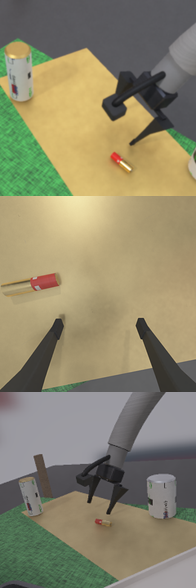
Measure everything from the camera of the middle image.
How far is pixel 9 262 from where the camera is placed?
0.325 ft

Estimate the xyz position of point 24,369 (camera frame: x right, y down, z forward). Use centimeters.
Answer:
(-5.0, 5.2, 6.6)

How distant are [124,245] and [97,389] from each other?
4.806ft

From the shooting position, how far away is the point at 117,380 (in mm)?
1095

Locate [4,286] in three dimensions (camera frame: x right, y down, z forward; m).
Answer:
(-0.088, -0.007, 0.090)

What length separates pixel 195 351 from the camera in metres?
0.17

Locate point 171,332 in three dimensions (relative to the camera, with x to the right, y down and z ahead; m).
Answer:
(0.119, 0.063, 0.155)

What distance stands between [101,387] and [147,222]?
1473mm

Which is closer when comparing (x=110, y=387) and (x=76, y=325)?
(x=76, y=325)

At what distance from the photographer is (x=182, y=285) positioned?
0.14m

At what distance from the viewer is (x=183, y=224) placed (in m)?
0.13

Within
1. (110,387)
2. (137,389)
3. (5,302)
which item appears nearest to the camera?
(5,302)

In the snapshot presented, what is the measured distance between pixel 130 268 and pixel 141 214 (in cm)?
6.5

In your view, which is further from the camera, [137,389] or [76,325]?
[137,389]

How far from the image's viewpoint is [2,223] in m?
0.09

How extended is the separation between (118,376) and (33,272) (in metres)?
1.41

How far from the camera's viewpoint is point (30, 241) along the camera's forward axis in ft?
0.33

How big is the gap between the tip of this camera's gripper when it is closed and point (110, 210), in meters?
0.13

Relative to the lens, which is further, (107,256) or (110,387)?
(110,387)

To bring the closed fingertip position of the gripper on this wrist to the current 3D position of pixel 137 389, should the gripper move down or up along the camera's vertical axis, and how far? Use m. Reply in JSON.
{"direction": "down", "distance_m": 1.143}

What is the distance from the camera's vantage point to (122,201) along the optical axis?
11.2 centimetres

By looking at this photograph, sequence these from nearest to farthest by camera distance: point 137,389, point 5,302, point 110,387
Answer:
1. point 5,302
2. point 110,387
3. point 137,389

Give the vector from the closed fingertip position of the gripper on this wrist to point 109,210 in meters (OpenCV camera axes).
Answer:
(0.011, -0.129, 0.001)

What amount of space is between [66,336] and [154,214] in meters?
0.19

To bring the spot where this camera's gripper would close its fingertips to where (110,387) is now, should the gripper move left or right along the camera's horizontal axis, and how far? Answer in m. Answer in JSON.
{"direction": "right", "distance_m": 0.136}

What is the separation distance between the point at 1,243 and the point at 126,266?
13.7 centimetres

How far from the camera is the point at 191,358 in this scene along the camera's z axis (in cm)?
17.2
